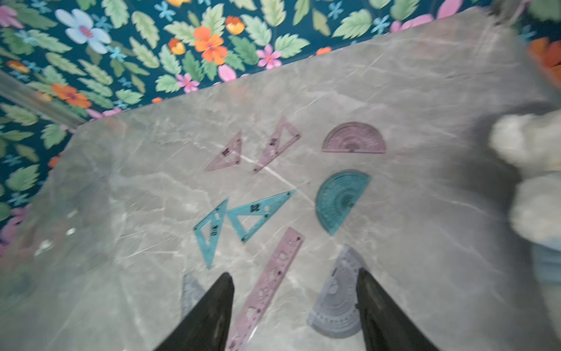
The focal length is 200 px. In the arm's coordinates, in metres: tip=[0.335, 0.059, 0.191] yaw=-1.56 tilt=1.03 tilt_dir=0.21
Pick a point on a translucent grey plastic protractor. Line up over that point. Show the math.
Translucent grey plastic protractor: pixel (337, 306)
Going straight down, the gripper lands at: (335, 291)
Offset right in the picture: about 0.001 m
Offset up in the picture: about -0.015 m
Picture right, in the arm's axes = (cos(yaw), sin(yaw)) = (cos(-1.56), sin(-1.56)) = (0.011, -1.000)
Picture up, in the arm's axes = (-sin(yaw), cos(yaw)) = (1.000, 0.011)
Move = offset right * picture right + offset up * picture up = 0.001 * (0.011, -1.000) + (-0.015) * (1.000, 0.011) = (-0.015, -0.001) m
Goal = tip + move = (0.335, 0.059) + (-0.015, -0.001) = (0.320, 0.058) m
Distance to move = sqrt((-0.015)^2 + (-0.001)^2) = 0.015 m
Lined up to begin with (within 0.02 m)? 0.015 < 0.02, so yes
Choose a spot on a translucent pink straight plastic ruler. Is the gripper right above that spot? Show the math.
Translucent pink straight plastic ruler: pixel (266, 289)
Going straight down, the gripper lands at: (335, 291)
Offset right in the picture: about -0.091 m
Offset up in the picture: about 0.001 m
Picture right, in the arm's axes = (cos(yaw), sin(yaw)) = (cos(-1.56), sin(-1.56)) = (0.011, -1.000)
Picture up, in the arm's axes = (-sin(yaw), cos(yaw)) = (1.000, 0.011)
Move = offset right * picture right + offset up * picture up = -0.091 * (0.011, -1.000) + 0.001 * (1.000, 0.011) = (0.000, 0.091) m
Goal = tip + move = (0.335, 0.059) + (0.000, 0.091) = (0.335, 0.150) m
Distance to move = sqrt(0.000^2 + 0.091^2) = 0.091 m
Lined up (within 0.02 m)? 0.091 >= 0.02, so no
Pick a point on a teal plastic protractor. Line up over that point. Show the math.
Teal plastic protractor: pixel (339, 197)
Going straight down, the gripper lands at: (335, 291)
Offset right in the picture: about 0.019 m
Offset up in the picture: about 0.113 m
Picture right, in the arm's axes = (cos(yaw), sin(yaw)) = (cos(-1.56), sin(-1.56)) = (0.011, -1.000)
Picture up, in the arm's axes = (-sin(yaw), cos(yaw)) = (1.000, 0.011)
Move = offset right * picture right + offset up * picture up = 0.019 * (0.011, -1.000) + 0.113 * (1.000, 0.011) = (0.113, -0.018) m
Goal = tip + move = (0.335, 0.059) + (0.113, -0.018) = (0.448, 0.041) m
Distance to move = sqrt(0.113^2 + (-0.018)^2) = 0.114 m
Lined up to begin with (within 0.02 m)? 0.114 >= 0.02, so no
